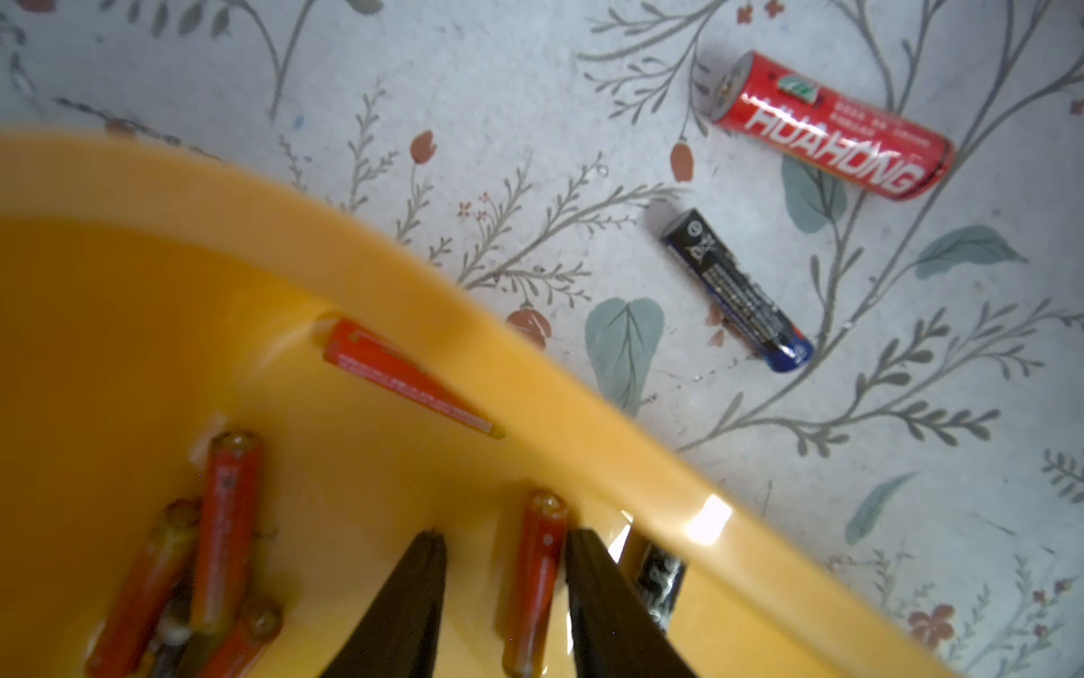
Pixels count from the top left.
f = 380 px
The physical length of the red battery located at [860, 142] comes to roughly 2.1 inches.
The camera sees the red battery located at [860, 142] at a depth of 3.3 inches.
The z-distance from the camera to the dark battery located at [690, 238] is 3.4 inches.
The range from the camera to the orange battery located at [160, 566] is 3.5 inches.
